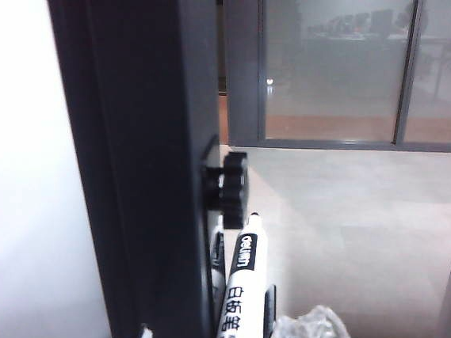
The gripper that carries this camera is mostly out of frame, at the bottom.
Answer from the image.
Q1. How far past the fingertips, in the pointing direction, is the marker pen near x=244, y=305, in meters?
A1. Close to 0.017 m.

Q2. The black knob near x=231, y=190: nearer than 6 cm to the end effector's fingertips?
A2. Yes

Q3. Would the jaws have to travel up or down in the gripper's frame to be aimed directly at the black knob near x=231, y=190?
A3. It's up in the gripper's frame.

